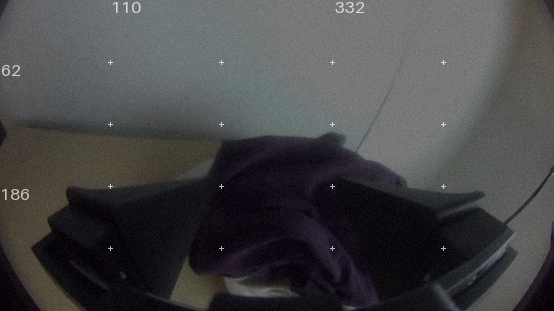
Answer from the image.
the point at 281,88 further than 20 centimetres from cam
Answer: yep
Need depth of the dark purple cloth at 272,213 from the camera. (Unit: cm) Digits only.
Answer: 13.8
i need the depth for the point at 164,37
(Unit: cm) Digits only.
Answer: 34.4
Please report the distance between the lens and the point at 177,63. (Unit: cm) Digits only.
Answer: 39.2
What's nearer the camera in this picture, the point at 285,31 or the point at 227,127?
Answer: point at 285,31
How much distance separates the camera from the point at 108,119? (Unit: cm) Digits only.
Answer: 43.7
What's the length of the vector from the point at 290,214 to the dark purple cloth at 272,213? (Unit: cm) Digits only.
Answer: 1.3
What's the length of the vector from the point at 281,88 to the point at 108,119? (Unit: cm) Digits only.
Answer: 52.8
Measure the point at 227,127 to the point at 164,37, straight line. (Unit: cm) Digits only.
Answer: 29.1
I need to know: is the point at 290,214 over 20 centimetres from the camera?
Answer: nope
